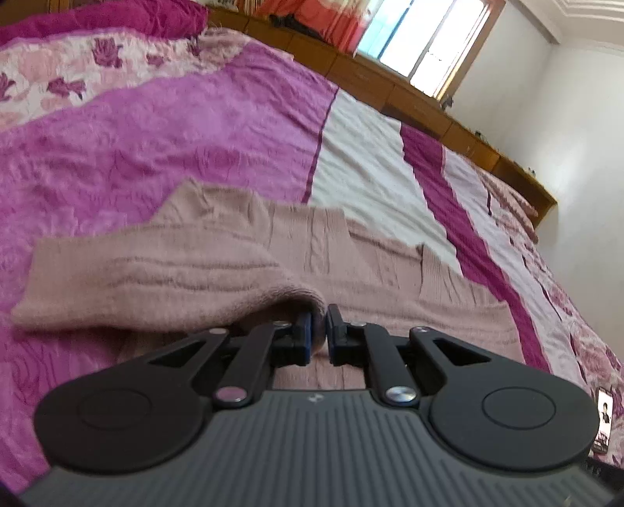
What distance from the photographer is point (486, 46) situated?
205.6 cm

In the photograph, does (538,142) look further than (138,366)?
Yes

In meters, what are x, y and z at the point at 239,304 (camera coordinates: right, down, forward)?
(-0.042, 0.035, 0.152)

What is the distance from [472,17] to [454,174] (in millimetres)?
2519

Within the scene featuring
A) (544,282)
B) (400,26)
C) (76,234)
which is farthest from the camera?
(400,26)

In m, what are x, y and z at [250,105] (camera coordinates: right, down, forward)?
(-0.157, -0.318, 0.624)

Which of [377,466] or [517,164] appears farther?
[517,164]

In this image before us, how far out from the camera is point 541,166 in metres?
1.941

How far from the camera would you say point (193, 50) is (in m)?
0.883

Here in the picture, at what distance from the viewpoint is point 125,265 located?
147 mm

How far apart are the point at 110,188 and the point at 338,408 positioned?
0.282 meters

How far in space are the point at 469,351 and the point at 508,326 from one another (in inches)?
14.93

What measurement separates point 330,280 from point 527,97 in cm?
340.6

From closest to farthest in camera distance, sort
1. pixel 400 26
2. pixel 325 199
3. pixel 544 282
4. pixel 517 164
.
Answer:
pixel 325 199
pixel 544 282
pixel 517 164
pixel 400 26

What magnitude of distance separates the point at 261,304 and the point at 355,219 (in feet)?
0.911

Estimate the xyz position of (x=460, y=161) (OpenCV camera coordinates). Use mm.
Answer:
(561, -304, 1001)

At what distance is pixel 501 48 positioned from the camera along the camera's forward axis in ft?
6.662

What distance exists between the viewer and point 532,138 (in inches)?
82.57

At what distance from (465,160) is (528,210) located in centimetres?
43.1

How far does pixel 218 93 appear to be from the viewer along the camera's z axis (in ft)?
1.985

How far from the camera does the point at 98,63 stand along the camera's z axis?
1.389ft

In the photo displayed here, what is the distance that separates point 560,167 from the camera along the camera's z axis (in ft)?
5.703

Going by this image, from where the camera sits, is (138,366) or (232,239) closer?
(138,366)
